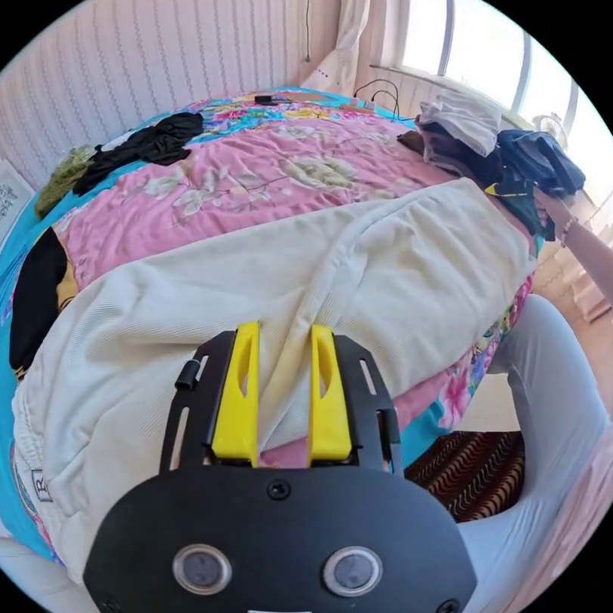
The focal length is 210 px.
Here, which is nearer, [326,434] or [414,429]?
[326,434]

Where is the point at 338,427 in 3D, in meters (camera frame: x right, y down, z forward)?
(0.012, 0.042, 0.066)

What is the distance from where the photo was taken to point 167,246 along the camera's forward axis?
0.815 feet

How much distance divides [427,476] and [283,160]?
741 millimetres

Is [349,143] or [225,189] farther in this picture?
[349,143]

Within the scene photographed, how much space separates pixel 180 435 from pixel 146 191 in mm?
464

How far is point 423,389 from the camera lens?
7.57 inches

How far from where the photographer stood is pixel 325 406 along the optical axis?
0.242 feet

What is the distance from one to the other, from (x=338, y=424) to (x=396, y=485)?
2.9cm

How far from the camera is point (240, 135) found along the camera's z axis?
0.452 m

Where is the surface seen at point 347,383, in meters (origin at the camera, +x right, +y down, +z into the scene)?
(0.018, 0.031, 0.084)

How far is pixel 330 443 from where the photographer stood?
6.0cm

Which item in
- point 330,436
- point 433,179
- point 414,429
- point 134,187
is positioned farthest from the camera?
point 433,179

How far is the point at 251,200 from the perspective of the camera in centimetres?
31.4

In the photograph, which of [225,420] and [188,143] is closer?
[225,420]

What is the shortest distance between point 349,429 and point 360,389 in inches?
0.75

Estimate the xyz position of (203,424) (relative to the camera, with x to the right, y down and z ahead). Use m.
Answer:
(-0.035, 0.040, 0.061)

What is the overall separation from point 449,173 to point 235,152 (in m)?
0.569

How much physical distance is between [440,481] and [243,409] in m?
0.484

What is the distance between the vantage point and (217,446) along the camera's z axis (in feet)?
0.180

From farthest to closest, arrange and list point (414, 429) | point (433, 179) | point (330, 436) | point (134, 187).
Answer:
point (433, 179) > point (134, 187) > point (414, 429) > point (330, 436)

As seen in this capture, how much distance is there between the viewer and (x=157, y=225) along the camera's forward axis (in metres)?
0.269

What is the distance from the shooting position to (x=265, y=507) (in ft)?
0.121
